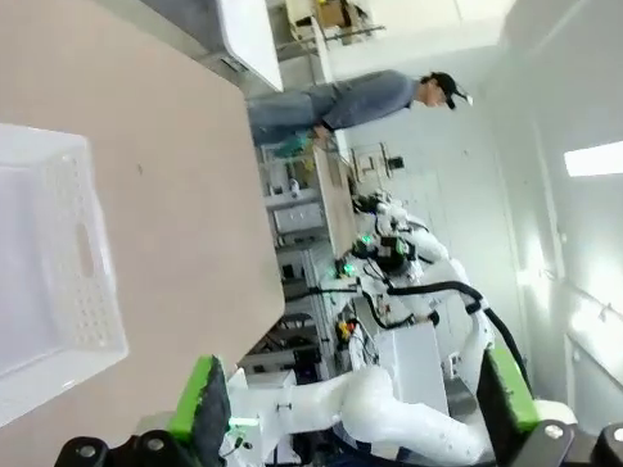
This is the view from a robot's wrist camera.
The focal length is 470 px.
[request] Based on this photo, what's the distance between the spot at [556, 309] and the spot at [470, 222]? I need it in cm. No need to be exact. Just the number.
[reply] 134
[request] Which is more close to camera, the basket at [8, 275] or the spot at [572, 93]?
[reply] basket at [8, 275]
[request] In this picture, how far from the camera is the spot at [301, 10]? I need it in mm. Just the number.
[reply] 3525
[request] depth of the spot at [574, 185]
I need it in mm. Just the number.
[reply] 3409
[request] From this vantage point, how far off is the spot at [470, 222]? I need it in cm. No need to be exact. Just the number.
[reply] 486
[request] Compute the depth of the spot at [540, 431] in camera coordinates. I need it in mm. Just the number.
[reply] 85
